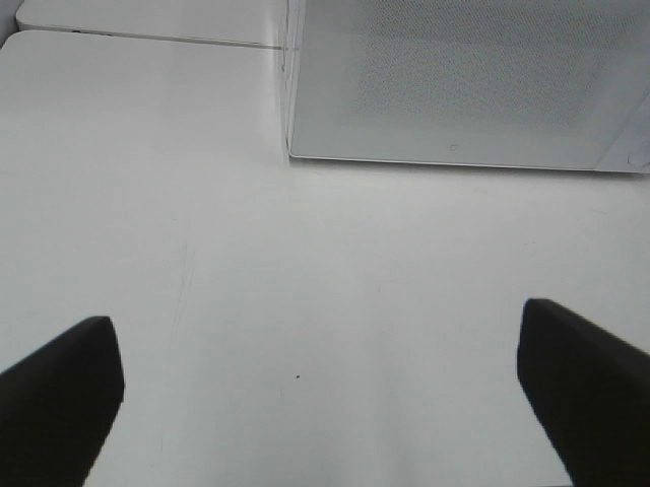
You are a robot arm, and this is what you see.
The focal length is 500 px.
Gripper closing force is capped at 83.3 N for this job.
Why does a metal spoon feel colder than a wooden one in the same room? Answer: Metal conducts heat away from the hand faster than wood does.
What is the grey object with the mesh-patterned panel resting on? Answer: The white surface
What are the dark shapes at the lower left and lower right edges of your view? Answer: They appear to be the two fingers of your own gripper.
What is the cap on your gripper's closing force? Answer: 83.3 N
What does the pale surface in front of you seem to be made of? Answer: It seems to be a smooth, painted or laminated board.
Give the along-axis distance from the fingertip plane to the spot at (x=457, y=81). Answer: Estimated 12.6 in.
